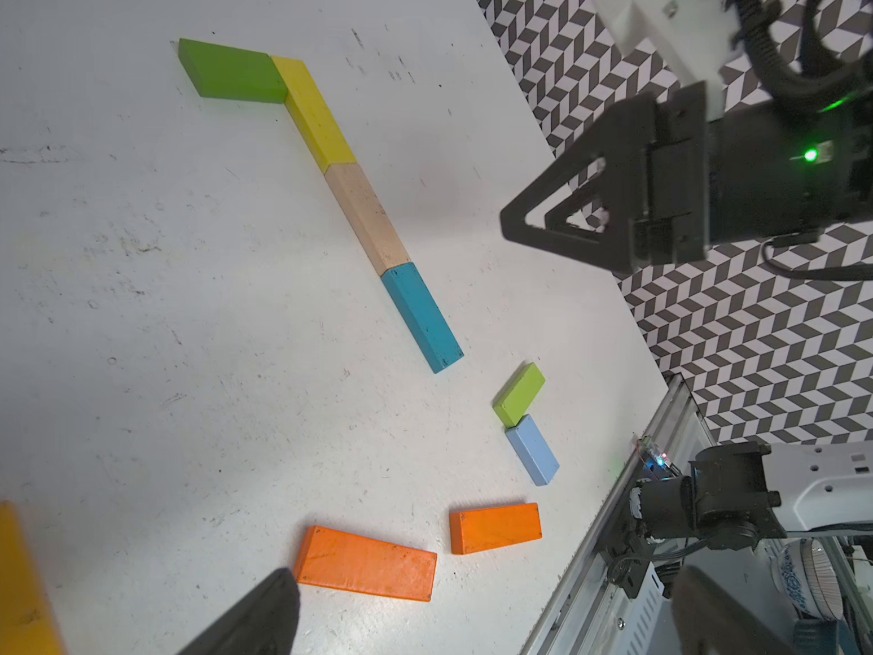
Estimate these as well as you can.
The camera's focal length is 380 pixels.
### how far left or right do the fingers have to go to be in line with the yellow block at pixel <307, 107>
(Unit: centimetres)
left 13.2 cm

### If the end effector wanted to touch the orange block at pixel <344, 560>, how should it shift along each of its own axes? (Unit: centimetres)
left 7.4 cm; down 11.6 cm; forward 9.1 cm

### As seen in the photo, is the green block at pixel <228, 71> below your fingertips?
no

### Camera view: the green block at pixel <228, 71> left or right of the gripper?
left

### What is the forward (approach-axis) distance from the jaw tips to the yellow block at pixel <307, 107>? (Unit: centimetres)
30.7 cm

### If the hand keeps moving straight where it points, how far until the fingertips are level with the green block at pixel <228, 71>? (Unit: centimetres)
27.2 cm

